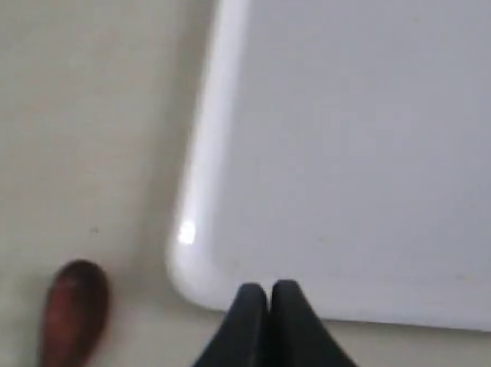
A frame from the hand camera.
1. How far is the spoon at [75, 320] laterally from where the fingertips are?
9.2 centimeters left
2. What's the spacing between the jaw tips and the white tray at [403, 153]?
15.9 centimeters
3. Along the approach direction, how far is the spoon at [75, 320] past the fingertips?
12.7 centimeters
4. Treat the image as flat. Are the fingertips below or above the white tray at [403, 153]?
below
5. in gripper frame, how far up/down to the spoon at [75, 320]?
8.8 centimeters down
